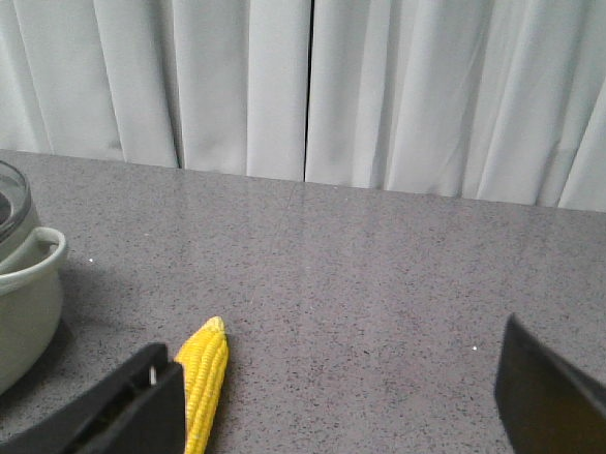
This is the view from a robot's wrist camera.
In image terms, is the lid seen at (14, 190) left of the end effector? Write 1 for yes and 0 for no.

1

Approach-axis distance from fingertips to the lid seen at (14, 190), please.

Approximately 11.9 inches.

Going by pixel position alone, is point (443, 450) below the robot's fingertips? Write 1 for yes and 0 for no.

1.

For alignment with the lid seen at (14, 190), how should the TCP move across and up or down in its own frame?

Left: 10.2 inches / down: 1.6 inches.

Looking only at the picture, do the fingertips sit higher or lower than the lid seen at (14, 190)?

Lower.

